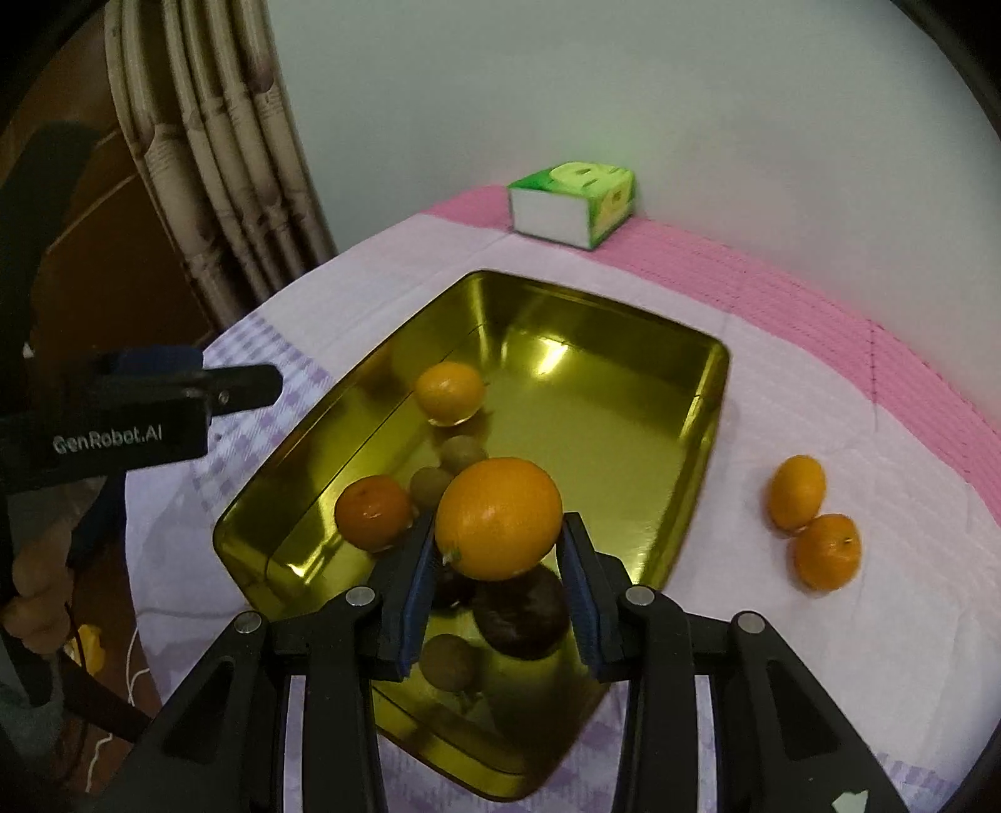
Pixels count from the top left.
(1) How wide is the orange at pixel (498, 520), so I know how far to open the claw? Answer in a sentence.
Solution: I'd put it at 0.03 m.
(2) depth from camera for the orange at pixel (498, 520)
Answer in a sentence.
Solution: The camera is 0.09 m from the orange at pixel (498, 520).
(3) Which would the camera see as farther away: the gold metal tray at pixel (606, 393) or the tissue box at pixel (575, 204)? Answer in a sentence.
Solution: It's the tissue box.
